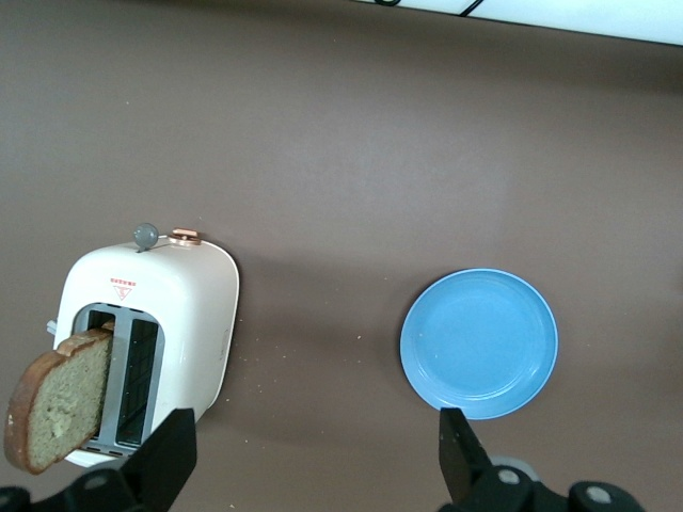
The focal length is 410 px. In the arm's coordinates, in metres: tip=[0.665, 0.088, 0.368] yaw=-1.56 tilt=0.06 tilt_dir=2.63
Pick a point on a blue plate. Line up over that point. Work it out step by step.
Blue plate: at (480, 331)
Going straight down, the gripper lands at: (345, 267)
Offset right in the image ≈ 0.173 m
Offset up in the image ≈ -0.085 m
Image right, in the arm's axes = (cos(yaw), sin(yaw)) = (cos(-1.56), sin(-1.56)) = (0.011, -1.000)
Image up, in the arm's axes = (-sin(yaw), cos(yaw)) = (1.000, 0.011)
Move = offset right * image right + offset up * image up = 0.173 * (0.011, -1.000) + (-0.085) * (1.000, 0.011) = (-0.083, -0.174) m
Goal = tip + move = (0.665, 0.088) + (-0.083, -0.174) = (0.582, -0.086) m
Length of the move = sqrt((-0.083)^2 + (-0.174)^2) = 0.193 m
Already lined up (within 0.02 m)? 0.193 >= 0.02, so no
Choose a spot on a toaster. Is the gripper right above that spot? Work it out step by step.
Toaster: at (167, 288)
Going straight down, the gripper lands at: (345, 267)
Offset right in the image ≈ -0.159 m
Offset up in the image ≈ 0.010 m, ignoring height (the point only appears below the landing spot because of the viewpoint)
Image right, in the arm's axes = (cos(yaw), sin(yaw)) = (cos(-1.56), sin(-1.56)) = (0.011, -1.000)
Image up, in the arm's axes = (-sin(yaw), cos(yaw)) = (1.000, 0.011)
Move = offset right * image right + offset up * image up = -0.159 * (0.011, -1.000) + 0.010 * (1.000, 0.011) = (0.008, 0.159) m
Goal = tip + move = (0.665, 0.088) + (0.008, 0.159) = (0.673, 0.247) m
Length of the move = sqrt(0.008^2 + 0.159^2) = 0.159 m
Lined up (within 0.02 m)? 0.159 >= 0.02, so no
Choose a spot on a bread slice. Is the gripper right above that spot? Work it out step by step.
Bread slice: at (58, 399)
Going straight down, the gripper lands at: (345, 267)
Offset right in the image ≈ -0.235 m
Offset up in the image ≈ -0.072 m
Image right, in the arm's axes = (cos(yaw), sin(yaw)) = (cos(-1.56), sin(-1.56)) = (0.011, -1.000)
Image up, in the arm's axes = (-sin(yaw), cos(yaw)) = (1.000, 0.011)
Move = offset right * image right + offset up * image up = -0.235 * (0.011, -1.000) + (-0.072) * (1.000, 0.011) = (-0.075, 0.234) m
Goal = tip + move = (0.665, 0.088) + (-0.075, 0.234) = (0.590, 0.322) m
Length of the move = sqrt((-0.075)^2 + 0.234^2) = 0.246 m
Lined up (within 0.02 m)? 0.246 >= 0.02, so no
